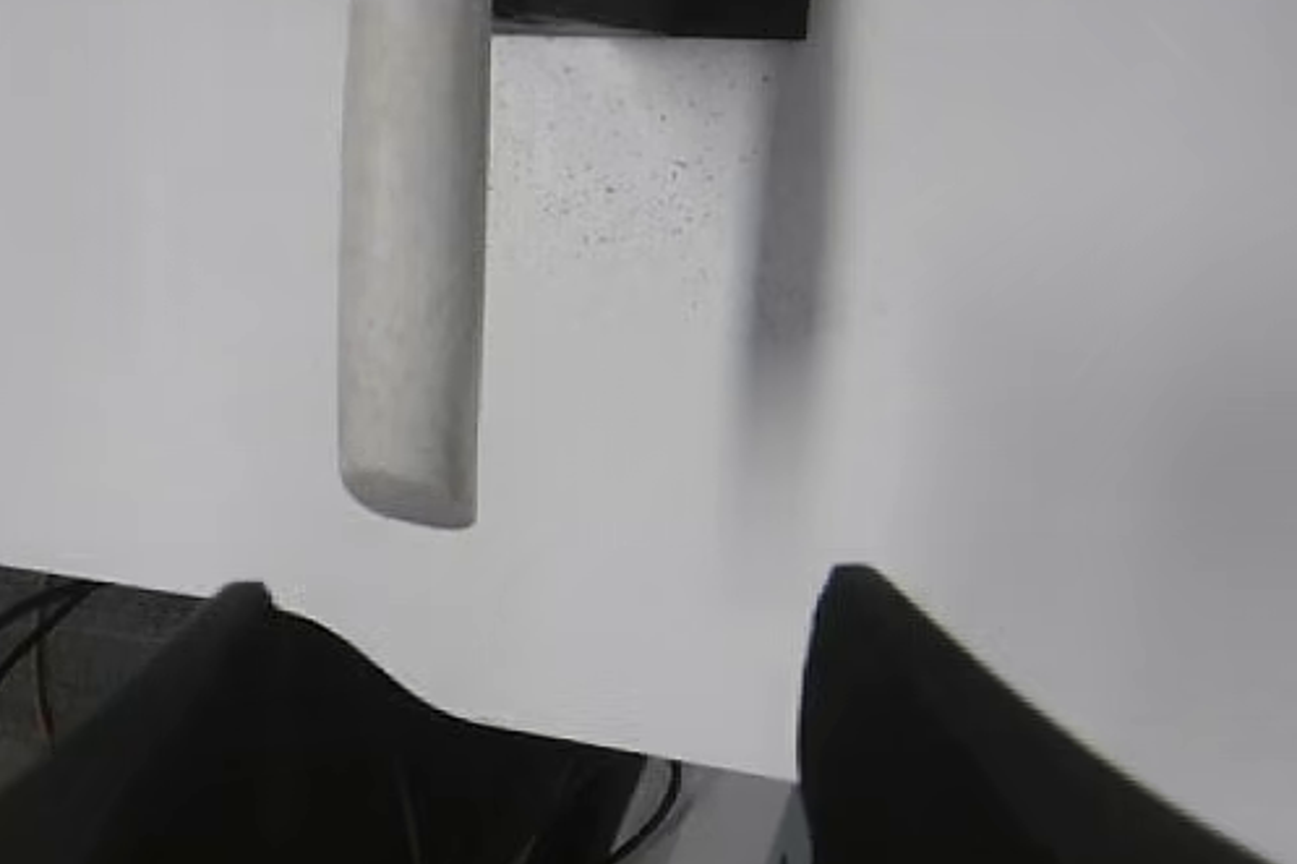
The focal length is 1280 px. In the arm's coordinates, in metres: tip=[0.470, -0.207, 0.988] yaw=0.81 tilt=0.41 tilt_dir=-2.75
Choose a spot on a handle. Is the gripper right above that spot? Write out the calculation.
Handle: pixel (418, 48)
Where the gripper would land: (846, 308)
Gap right in the picture ~ -0.039 m
Gap up in the picture ~ 0.058 m
Picture right, in the arm's axes = (cos(yaw), sin(yaw)) = (cos(0.81), sin(0.81)) = (0.689, 0.724)
Picture up, in the arm's axes = (-sin(yaw), cos(yaw)) = (-0.724, 0.689)
Move = gap right * picture right + gap up * picture up = -0.039 * (0.689, 0.724) + 0.058 * (-0.724, 0.689) = (-0.069, 0.012) m
Target = tip + move = (0.470, -0.207) + (-0.069, 0.012) = (0.401, -0.195) m
Length of the move = sqrt((-0.069)**2 + 0.012**2) = 0.070 m
Lined up (within 0.02 m)? 0.070 >= 0.02, so no
